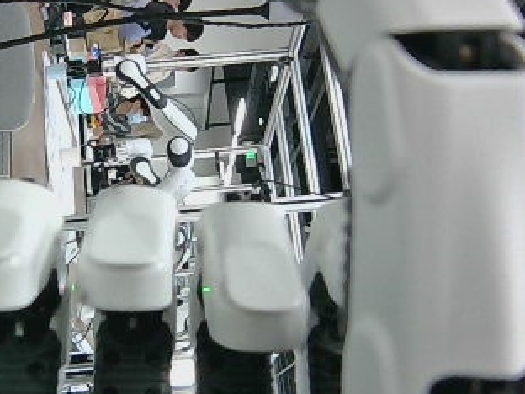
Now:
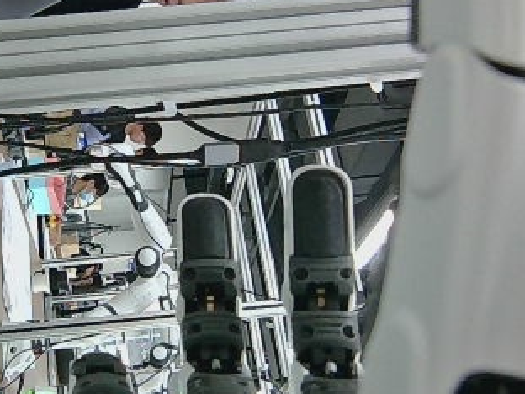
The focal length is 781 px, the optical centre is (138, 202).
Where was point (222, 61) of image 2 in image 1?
out of view
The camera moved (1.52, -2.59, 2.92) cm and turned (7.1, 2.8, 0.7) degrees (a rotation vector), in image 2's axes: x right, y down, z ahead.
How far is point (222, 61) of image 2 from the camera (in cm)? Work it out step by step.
Match in image 1: out of view, so can't triangulate
Depth ~ 54.7 cm
